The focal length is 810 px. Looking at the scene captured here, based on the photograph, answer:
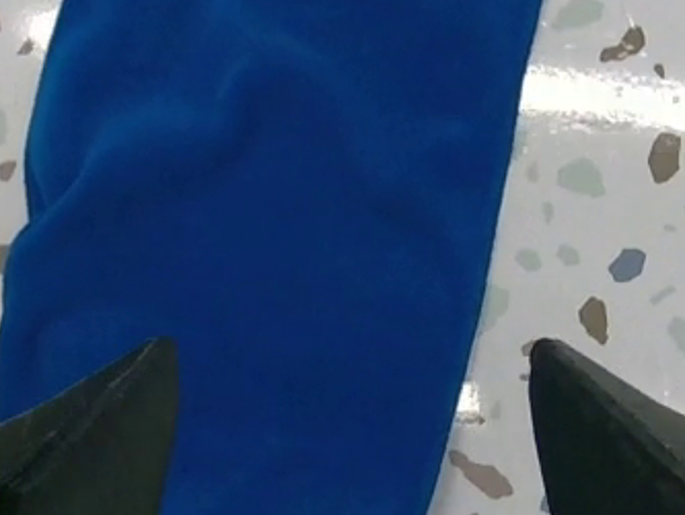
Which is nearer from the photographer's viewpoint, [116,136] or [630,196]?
[630,196]

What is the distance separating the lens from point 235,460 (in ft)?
1.17

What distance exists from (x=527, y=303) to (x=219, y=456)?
0.15 m

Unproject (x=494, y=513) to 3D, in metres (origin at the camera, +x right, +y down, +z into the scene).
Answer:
(0.066, 0.110, 0.346)

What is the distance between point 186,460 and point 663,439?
0.29 m

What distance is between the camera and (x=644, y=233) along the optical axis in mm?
325

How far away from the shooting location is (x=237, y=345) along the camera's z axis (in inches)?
14.09

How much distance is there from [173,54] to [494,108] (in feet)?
0.46

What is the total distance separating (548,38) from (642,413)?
252 mm

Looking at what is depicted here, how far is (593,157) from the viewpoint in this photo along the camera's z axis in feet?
1.07

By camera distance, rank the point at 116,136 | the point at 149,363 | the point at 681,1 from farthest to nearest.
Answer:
the point at 116,136, the point at 681,1, the point at 149,363

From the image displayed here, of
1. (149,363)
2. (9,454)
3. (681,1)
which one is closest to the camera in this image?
(9,454)

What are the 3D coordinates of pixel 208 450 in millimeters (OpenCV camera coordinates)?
(-59, 85, 357)

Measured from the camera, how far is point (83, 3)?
0.36 metres

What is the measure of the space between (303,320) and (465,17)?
5.63 inches

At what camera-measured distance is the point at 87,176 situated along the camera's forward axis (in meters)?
0.35

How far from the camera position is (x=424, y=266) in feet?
1.11

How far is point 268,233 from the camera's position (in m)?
0.35

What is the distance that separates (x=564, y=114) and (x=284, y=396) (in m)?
0.17

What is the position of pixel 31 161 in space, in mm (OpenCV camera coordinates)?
(-140, -43, 366)

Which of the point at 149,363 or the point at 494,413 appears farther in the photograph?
the point at 494,413

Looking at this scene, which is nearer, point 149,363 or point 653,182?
point 149,363

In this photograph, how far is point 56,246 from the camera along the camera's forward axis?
0.36m
